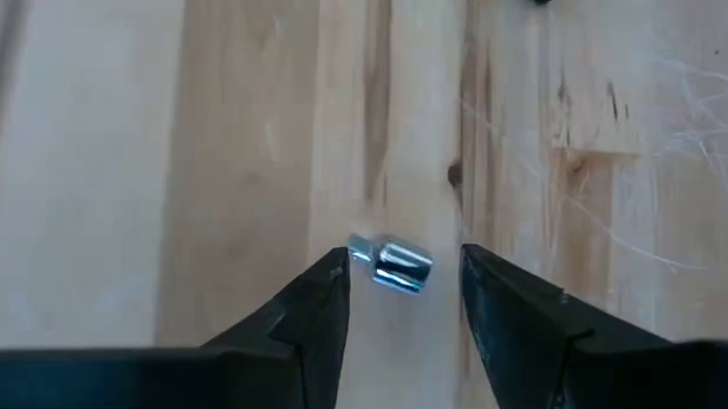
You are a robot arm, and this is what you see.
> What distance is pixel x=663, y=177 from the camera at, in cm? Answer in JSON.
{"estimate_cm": 14.8}
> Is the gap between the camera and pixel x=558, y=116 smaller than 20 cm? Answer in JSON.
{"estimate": true}
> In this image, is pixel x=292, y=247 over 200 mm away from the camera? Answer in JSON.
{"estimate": false}
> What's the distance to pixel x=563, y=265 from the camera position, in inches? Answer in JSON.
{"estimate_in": 5.4}
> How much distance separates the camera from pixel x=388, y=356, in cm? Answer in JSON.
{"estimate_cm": 12.2}
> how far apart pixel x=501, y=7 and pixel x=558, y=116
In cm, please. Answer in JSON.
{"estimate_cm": 4.6}
